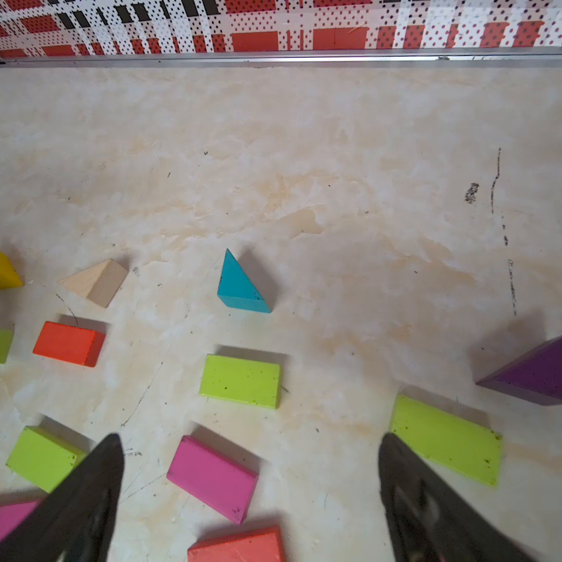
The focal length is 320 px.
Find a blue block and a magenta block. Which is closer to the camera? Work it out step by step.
Blue block: pixel (238, 291), depth ~ 25.1 cm
Magenta block: pixel (203, 471), depth ~ 22.0 cm
Depths: 22.0 < 25.1
Closer to the camera: magenta block
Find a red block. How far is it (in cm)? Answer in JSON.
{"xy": [69, 344], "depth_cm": 28.5}
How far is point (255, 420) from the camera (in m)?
0.24
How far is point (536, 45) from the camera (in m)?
0.34
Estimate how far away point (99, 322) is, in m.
0.30
